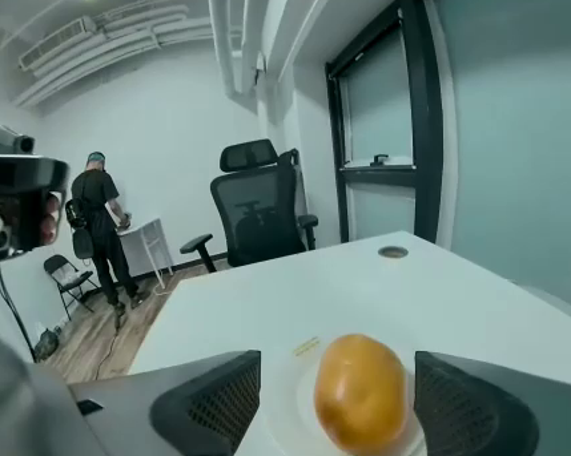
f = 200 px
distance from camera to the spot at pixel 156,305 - 185.8 centimeters
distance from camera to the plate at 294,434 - 13.3 centimeters
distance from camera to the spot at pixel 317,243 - 180.0 centimeters
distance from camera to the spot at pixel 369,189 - 133.3 centimeters
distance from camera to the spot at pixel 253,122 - 249.7 centimeters
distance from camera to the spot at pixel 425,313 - 23.1 centimeters
